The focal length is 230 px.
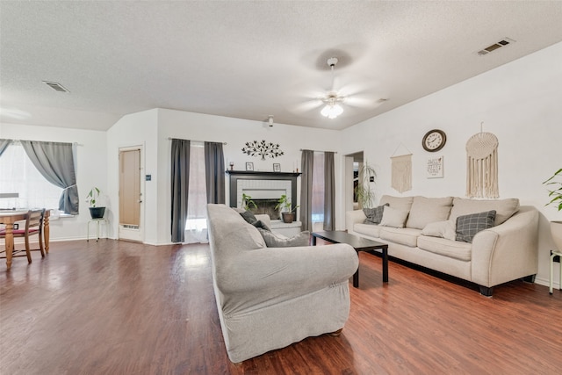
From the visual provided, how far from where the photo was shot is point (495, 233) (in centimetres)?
239

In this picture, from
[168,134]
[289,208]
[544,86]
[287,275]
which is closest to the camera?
[287,275]

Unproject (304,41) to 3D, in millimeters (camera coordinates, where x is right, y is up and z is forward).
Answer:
(248, 1555, 2496)

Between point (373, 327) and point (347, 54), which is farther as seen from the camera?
point (347, 54)

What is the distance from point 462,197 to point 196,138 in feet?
16.1

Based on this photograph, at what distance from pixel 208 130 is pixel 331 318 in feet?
14.6

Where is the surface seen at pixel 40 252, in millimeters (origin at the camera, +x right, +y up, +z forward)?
(-4190, -1134, 4082)

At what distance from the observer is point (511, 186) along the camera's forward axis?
9.78ft

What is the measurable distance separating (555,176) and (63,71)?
6204 mm

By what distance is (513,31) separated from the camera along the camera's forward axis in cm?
236

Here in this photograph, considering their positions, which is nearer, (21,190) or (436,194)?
(436,194)

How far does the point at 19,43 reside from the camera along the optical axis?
2518mm

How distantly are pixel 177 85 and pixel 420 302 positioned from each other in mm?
4220

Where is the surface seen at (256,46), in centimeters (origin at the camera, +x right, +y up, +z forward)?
(-27, 156, 259)

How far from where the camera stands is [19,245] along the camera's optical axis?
467 centimetres

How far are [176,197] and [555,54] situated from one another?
5.87 meters

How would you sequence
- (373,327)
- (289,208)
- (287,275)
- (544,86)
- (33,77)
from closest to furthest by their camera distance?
(287,275), (373,327), (544,86), (33,77), (289,208)

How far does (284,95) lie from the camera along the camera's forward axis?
13.0 ft

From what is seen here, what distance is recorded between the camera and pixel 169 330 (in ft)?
6.13

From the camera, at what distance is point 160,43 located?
8.33 ft

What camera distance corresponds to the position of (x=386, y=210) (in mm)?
4172

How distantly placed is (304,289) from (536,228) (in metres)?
3.00

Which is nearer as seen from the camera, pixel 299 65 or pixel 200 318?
pixel 200 318
